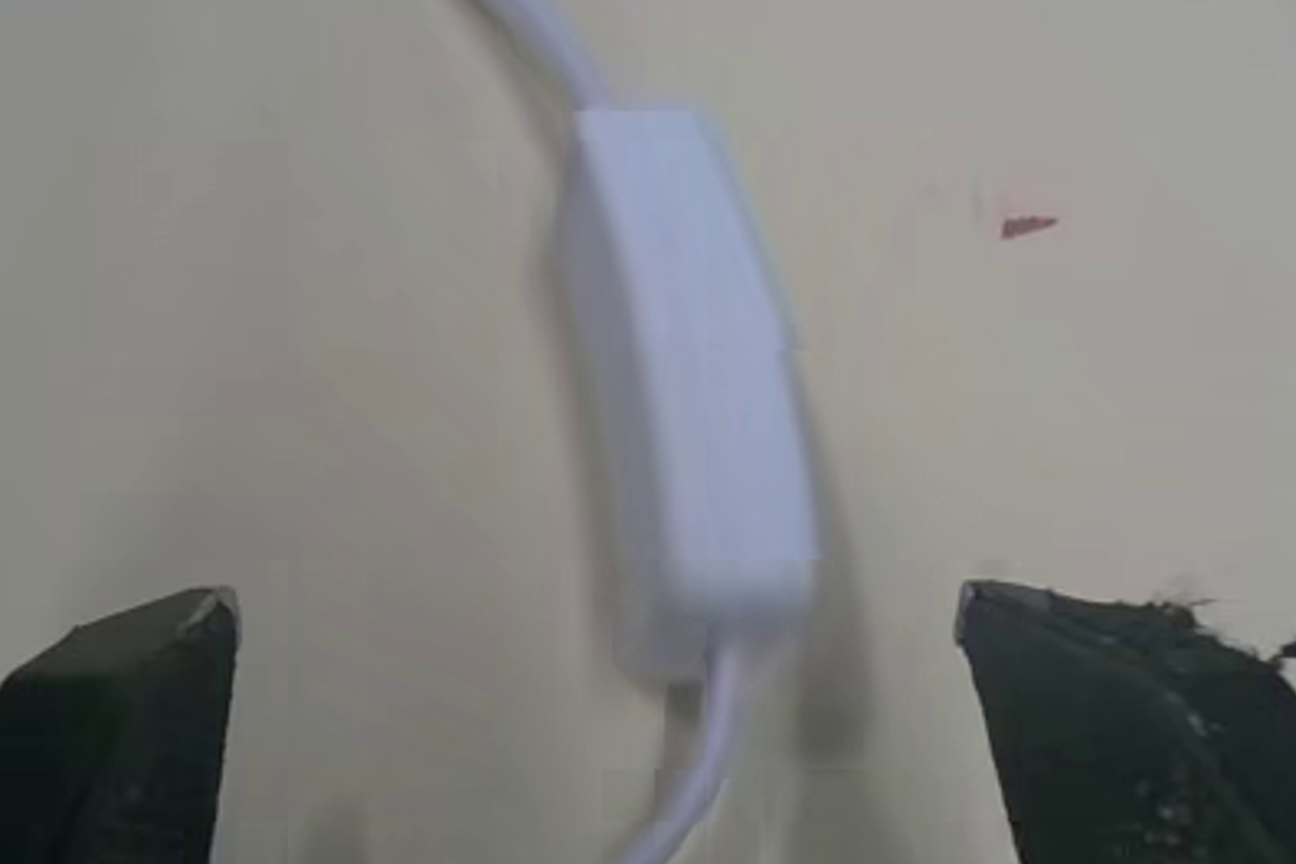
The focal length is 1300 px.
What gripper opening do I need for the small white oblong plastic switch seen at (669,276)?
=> 21 mm wide.
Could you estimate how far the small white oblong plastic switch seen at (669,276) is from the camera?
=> Maybe 131 mm.
